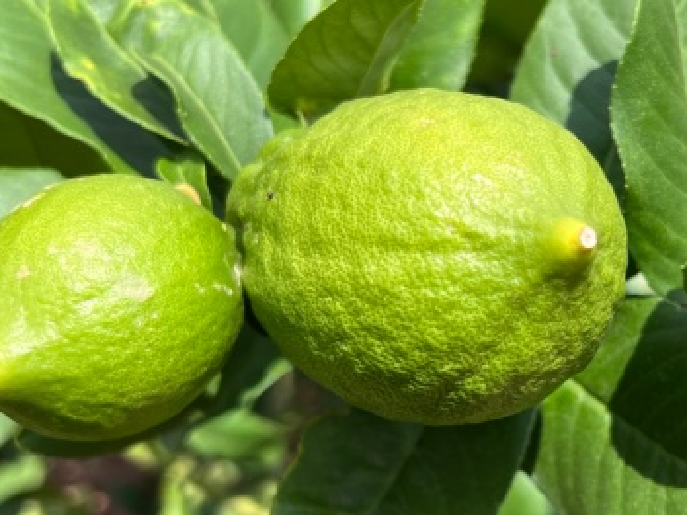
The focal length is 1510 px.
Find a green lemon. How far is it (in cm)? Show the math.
Pixel: (432, 254)
Opposite edges: (229, 215), (623, 281)
Size in pixels = √((623 - 229)² + (281 - 215)²) = 399 px
True size ≈ 6.9 cm
Depth = focal length × true size / size in pixels = 1510 × 6.9 / 399 = 26.1 cm
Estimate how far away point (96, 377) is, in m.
0.269
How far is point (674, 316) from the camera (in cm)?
30.7
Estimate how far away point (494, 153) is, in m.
0.260
